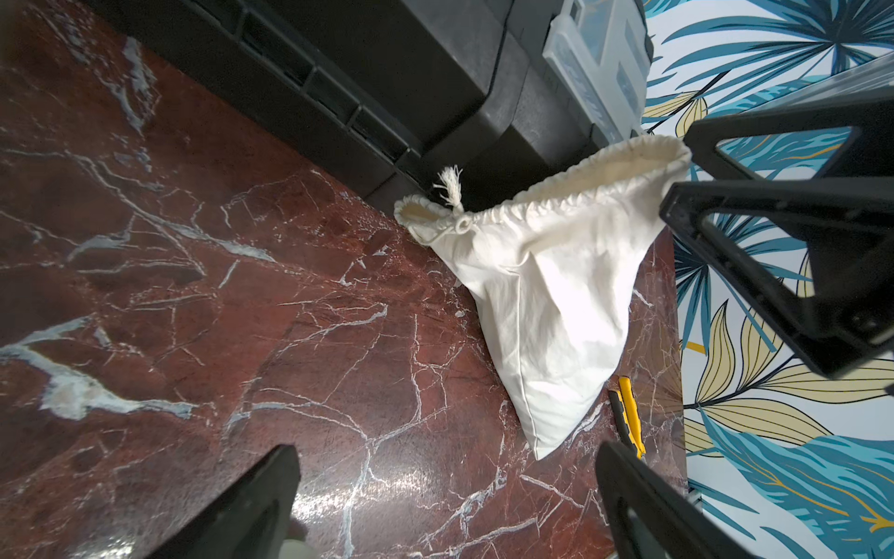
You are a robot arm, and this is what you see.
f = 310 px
Question: Answer right or left: where is the soft cloth drawstring sack at x=545, y=257 relative to the plastic toolbox at x=398, y=88 in the photo?
Answer: Right

Question: To get the plastic toolbox at x=398, y=88 onto the soft cloth drawstring sack at x=545, y=257, is the required image direction down or up?
Answer: Down

Question: Will moving the gripper forward by 7 centimetres overshoot the soft cloth drawstring sack at x=545, y=257 at the fingertips? Yes or no?
Answer: No

